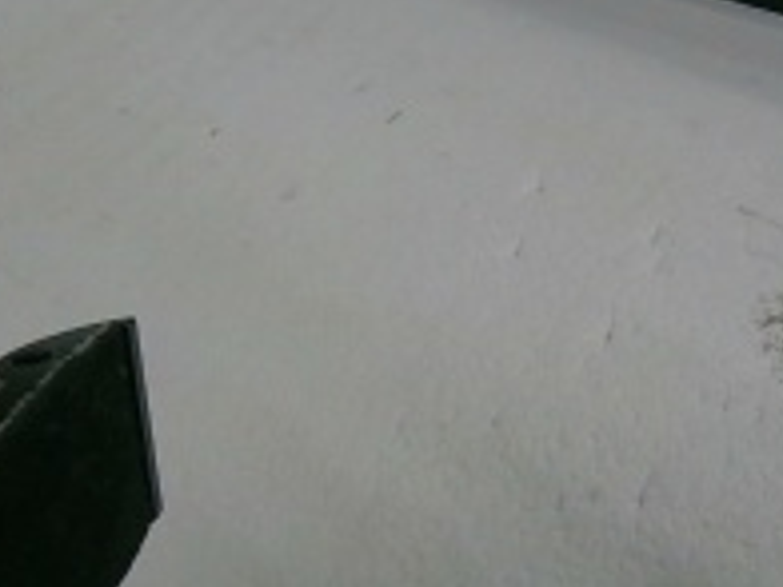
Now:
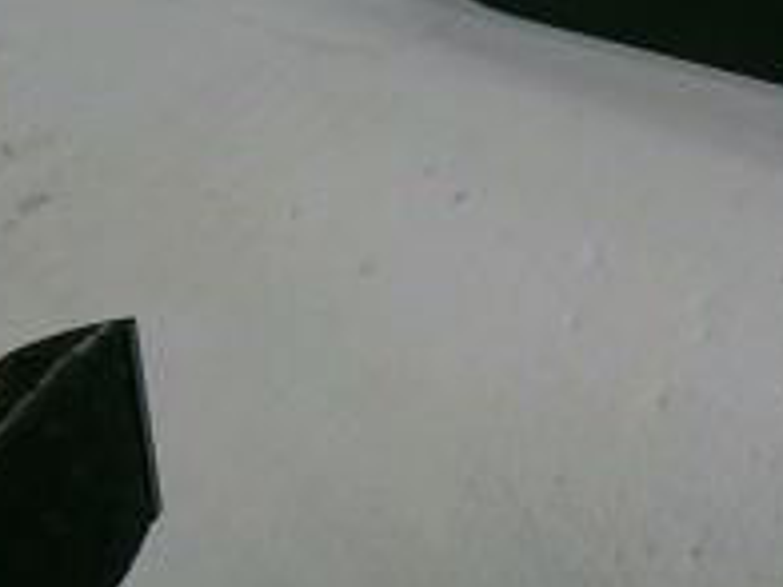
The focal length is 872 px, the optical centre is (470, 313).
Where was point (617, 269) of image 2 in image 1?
[562, 196]
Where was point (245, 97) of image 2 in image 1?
[161, 5]
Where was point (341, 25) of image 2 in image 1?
out of view
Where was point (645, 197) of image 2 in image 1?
[593, 119]
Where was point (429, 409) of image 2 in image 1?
[357, 345]
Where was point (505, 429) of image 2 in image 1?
[439, 367]
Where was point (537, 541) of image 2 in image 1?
[472, 487]
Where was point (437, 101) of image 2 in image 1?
[371, 13]
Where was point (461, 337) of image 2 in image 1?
[393, 268]
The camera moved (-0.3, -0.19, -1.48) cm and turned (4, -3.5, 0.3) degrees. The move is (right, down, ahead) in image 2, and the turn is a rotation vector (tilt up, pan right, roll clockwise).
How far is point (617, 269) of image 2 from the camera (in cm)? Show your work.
Same point in image 1: (562, 196)
Lens distortion: small
Without the rotation = (562, 196) rotated by (-4, 3.5, -0.3) degrees = (615, 256)
Disparity in y = 256 − 269 = -13 px
Pixels from centre = 256 − 313 = -57 px
Depth = (focal length × move down − pixels from centre × move ahead) ÷ disparity = (872 × (-0.19) − (-57) × (-1.48)) ÷ (-13) = (-165.68 − 84.36) ÷ (-13) = -250.04 ÷ (-13) = 19.2 cm
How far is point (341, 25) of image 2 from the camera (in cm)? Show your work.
Same point in image 1: out of view, so can't triangulate
Depth ≈ 29.2 cm
